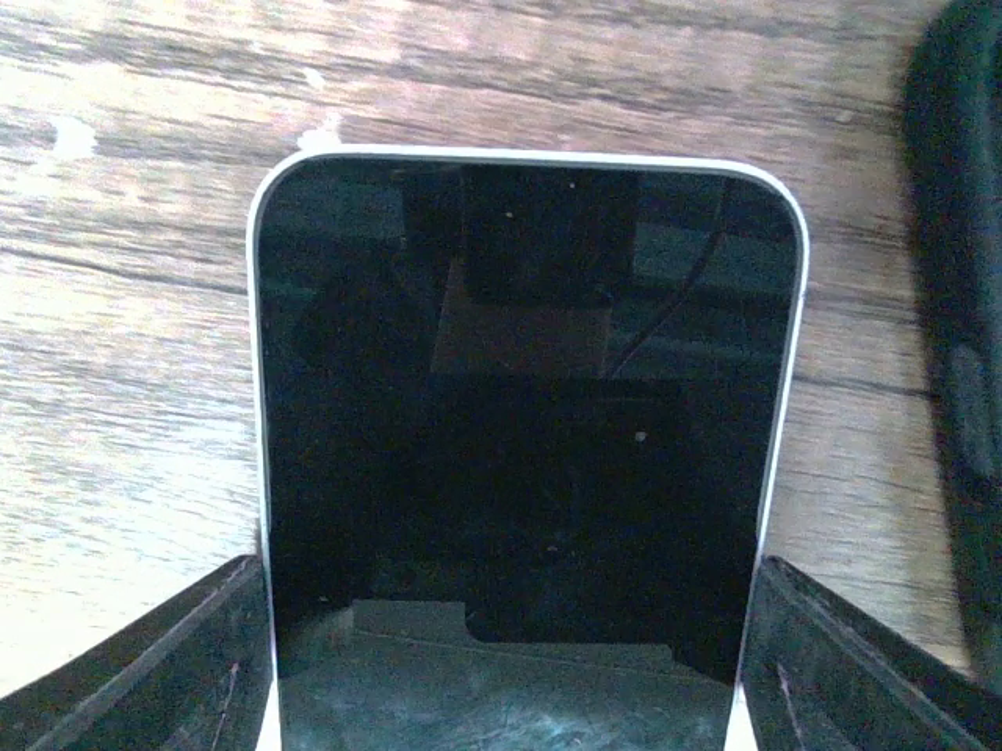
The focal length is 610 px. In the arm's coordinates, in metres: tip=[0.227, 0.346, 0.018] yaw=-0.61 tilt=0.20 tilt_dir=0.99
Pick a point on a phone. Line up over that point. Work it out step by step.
Phone: at (523, 352)
Where the gripper would land: (508, 595)
Offset right in the image: about 0.002 m
Offset up in the image: about 0.039 m
Image right, in the arm's axes = (cos(yaw), sin(yaw)) = (cos(-0.61), sin(-0.61)) = (0.820, -0.573)
Image up, in the arm's axes = (-sin(yaw), cos(yaw)) = (0.573, 0.820)
Move = offset right * image right + offset up * image up = 0.002 * (0.820, -0.573) + 0.039 * (0.573, 0.820) = (0.024, 0.031) m
Goal = tip + move = (0.227, 0.346) + (0.024, 0.031) = (0.251, 0.377) m
Distance to move = sqrt(0.024^2 + 0.031^2) = 0.039 m
Already lined up (within 0.02 m)? 0.039 >= 0.02, so no
